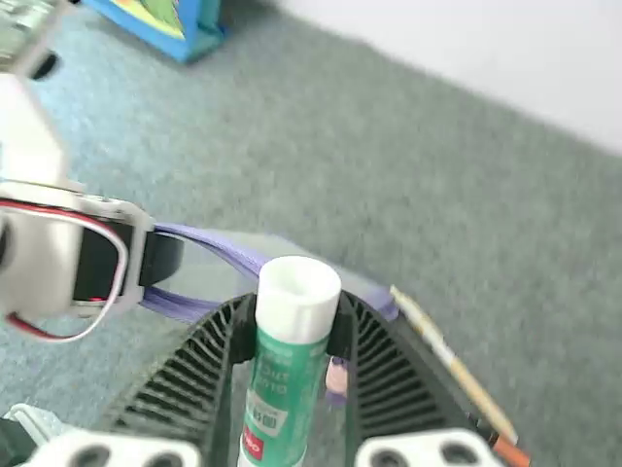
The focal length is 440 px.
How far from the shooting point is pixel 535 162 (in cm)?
44.5

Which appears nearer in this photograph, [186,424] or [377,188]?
[186,424]

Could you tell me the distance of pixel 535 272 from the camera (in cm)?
38.6

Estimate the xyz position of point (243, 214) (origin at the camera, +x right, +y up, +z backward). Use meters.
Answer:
(-0.064, 0.015, -0.450)

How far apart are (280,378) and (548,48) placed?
1.403ft

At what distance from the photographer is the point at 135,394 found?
87mm

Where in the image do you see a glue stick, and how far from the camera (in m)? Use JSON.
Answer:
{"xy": [284, 365], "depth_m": 0.121}

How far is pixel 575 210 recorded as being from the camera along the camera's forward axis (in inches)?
16.30

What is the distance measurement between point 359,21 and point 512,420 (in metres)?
0.456

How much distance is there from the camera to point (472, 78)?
49.1cm

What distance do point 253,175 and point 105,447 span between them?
412 millimetres

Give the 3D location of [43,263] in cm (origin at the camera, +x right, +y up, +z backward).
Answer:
(-9.9, -1.3, -16.7)

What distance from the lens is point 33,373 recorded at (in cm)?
35.7

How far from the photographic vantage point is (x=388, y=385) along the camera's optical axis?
0.094 metres

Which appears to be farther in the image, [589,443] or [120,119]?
[120,119]

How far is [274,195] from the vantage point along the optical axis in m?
0.457

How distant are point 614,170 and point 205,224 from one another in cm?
40.9

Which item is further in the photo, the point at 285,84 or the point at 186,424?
the point at 285,84
